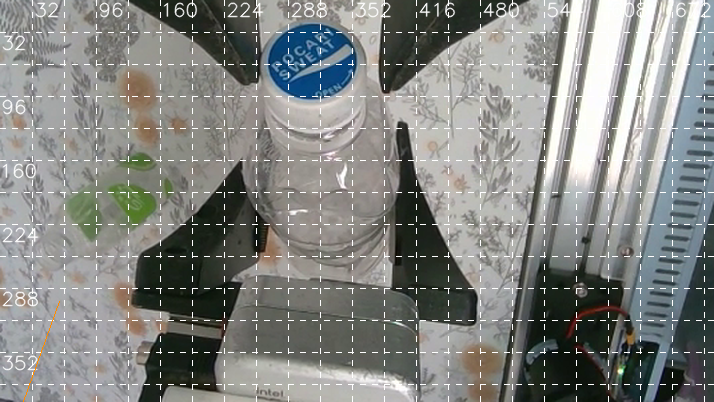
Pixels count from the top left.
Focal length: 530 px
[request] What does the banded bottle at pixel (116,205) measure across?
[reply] 2.3 inches.
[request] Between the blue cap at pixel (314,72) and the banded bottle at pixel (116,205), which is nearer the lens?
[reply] The blue cap.
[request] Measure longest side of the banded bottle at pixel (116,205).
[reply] 5.4 inches.
